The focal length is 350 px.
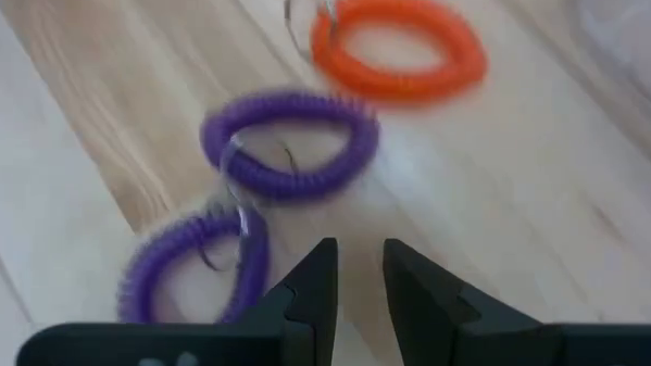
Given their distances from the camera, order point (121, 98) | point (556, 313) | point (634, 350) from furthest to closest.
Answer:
point (121, 98)
point (556, 313)
point (634, 350)

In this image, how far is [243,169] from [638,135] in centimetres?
12.9

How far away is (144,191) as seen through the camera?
123 millimetres

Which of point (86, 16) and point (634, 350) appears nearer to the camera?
point (634, 350)

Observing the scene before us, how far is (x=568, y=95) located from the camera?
0.119m

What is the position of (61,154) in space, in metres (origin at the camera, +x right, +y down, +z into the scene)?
(-0.096, -0.010, 0.128)

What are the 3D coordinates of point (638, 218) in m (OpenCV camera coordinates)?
(0.099, 0.011, 0.110)

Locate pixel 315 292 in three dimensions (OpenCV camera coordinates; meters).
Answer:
(-0.002, 0.022, 0.069)

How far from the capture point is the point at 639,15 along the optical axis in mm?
121

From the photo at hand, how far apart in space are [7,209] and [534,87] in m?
0.191

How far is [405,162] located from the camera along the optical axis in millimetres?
119

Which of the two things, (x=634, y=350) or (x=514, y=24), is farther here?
(x=514, y=24)

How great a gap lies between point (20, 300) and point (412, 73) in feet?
0.508

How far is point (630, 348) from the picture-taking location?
0.035 metres

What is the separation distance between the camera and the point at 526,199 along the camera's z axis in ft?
0.373

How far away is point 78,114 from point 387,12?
120 millimetres

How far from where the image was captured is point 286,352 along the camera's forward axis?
0.036m

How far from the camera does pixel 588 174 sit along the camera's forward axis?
0.114 m

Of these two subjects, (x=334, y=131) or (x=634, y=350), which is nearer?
(x=634, y=350)

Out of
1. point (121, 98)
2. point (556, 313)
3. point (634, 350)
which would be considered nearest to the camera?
point (634, 350)

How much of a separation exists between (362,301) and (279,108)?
2.73 inches

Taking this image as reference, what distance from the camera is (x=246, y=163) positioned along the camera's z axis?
0.116m

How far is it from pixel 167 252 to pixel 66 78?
0.081m
